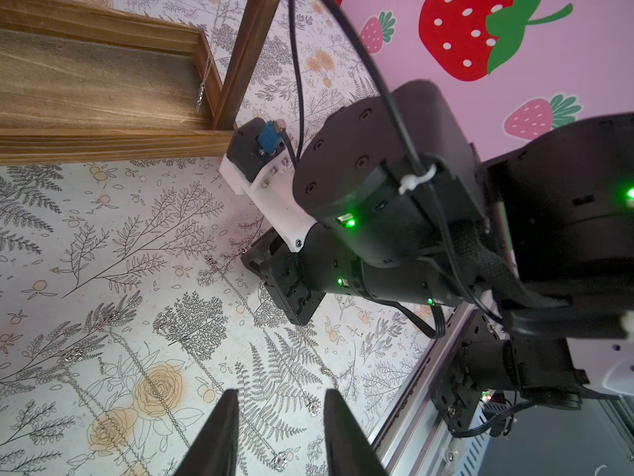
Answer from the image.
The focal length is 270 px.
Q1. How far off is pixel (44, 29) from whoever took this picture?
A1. Somewhere near 0.250m.

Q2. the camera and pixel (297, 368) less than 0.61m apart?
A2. Yep.

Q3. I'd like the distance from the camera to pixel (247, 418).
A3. Looks like 0.239m.

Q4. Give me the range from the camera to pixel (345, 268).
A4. I'd estimate 0.196m.

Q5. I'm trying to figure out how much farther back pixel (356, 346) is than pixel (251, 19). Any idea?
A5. Roughly 0.113m.

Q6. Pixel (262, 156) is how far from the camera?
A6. The depth is 0.186m.

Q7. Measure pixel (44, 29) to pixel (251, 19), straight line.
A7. I'd say 0.230m.

